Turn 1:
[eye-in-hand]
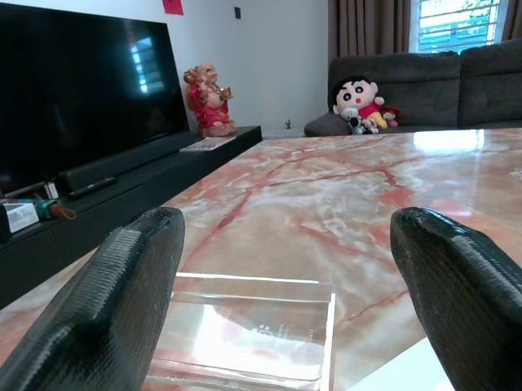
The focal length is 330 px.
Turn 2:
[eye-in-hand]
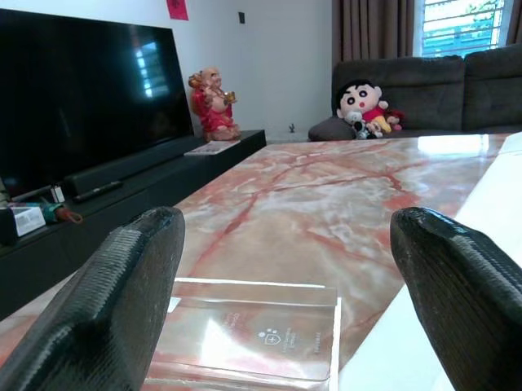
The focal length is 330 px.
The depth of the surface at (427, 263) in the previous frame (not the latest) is eight centimetres.
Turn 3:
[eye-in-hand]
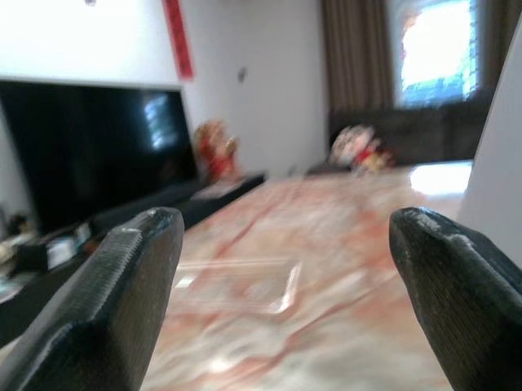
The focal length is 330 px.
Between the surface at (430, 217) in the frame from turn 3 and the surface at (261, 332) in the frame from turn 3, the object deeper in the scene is the surface at (261, 332) in the frame from turn 3.
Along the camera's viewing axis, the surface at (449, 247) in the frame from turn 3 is seven centimetres out.
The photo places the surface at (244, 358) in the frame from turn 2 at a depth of twenty-four centimetres.
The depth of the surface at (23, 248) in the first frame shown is ninety-four centimetres.
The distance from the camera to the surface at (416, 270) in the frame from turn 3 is eight centimetres.
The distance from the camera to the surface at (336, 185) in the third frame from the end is fifty-three centimetres.
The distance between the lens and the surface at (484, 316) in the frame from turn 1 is six centimetres.
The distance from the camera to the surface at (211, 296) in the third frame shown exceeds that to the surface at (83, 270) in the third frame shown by thirty-two centimetres.
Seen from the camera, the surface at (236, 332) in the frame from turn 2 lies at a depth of twenty-seven centimetres.
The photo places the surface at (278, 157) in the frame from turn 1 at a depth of seventy-six centimetres.
